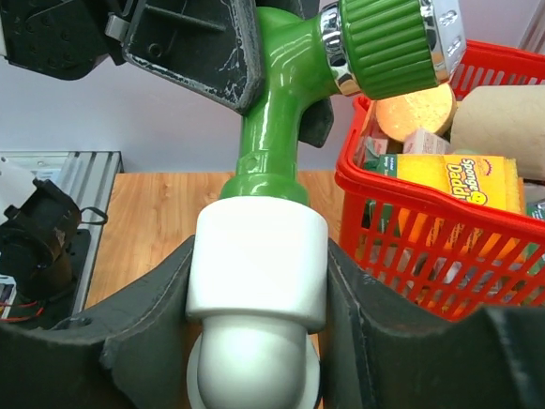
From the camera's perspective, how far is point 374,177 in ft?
1.139

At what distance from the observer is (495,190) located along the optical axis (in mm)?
359

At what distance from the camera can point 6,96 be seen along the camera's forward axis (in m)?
0.646

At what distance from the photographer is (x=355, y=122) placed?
41.5 centimetres

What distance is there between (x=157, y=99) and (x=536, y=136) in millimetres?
554

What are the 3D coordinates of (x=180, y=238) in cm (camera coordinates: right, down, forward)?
(-13.7, 5.1, 59.6)

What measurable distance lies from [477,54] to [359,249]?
42.6 cm

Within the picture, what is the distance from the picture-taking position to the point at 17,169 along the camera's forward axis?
1.337ft

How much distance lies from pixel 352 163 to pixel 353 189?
0.94 inches

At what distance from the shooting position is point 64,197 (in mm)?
442

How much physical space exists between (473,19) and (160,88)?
0.537 metres

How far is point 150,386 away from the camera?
0.081m

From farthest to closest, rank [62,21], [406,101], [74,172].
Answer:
[74,172] → [406,101] → [62,21]

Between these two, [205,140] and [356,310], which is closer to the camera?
[356,310]

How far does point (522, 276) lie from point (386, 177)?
0.165 meters

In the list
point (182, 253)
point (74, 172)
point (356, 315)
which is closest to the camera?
point (356, 315)

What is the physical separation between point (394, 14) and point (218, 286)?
0.091 meters

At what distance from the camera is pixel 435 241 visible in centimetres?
38.6

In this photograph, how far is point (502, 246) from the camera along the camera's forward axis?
14.14 inches

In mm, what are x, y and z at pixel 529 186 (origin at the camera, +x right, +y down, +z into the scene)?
(313, -22, 496)

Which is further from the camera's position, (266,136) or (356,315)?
(266,136)

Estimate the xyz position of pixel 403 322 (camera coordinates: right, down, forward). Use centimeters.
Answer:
(2.4, 2.2, 7.5)

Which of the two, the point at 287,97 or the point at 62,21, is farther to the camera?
the point at 62,21
